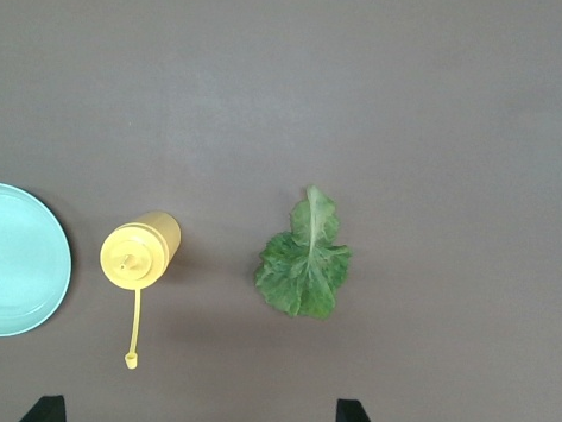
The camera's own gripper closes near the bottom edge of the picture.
<question>Which horizontal and vertical shift centers the end effector on the yellow squeeze bottle? Don't use digits.</question>
<answer>Left by eight centimetres and up by two centimetres.</answer>
<question>does the lettuce leaf fall within 90 centimetres of gripper tips
True or false?</question>
<answer>True.</answer>
<question>How far is the yellow squeeze bottle from where the picture was taken? Don't use digits.</question>
<answer>Forty-three centimetres.</answer>
